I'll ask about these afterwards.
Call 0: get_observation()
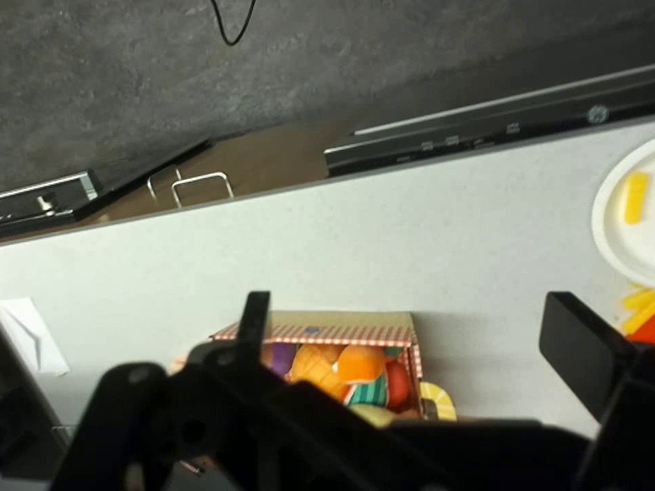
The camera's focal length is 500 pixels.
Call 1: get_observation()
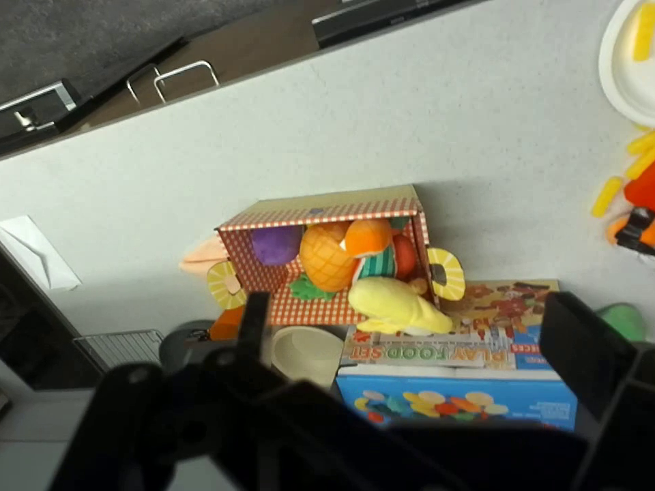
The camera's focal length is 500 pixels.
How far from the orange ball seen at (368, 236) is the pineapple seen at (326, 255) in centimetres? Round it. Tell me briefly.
Approximately 7cm.

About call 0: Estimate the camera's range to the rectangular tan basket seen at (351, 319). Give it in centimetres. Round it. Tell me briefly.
Its depth is about 67cm.

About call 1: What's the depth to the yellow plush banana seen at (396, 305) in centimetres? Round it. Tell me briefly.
Estimated at 61cm.

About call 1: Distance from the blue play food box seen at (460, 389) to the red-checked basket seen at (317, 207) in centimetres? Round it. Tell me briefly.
Roughly 29cm.

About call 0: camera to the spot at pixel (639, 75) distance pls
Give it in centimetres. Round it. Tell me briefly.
The camera is 59cm from the spot at pixel (639, 75).

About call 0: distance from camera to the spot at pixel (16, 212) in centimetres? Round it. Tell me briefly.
117cm.

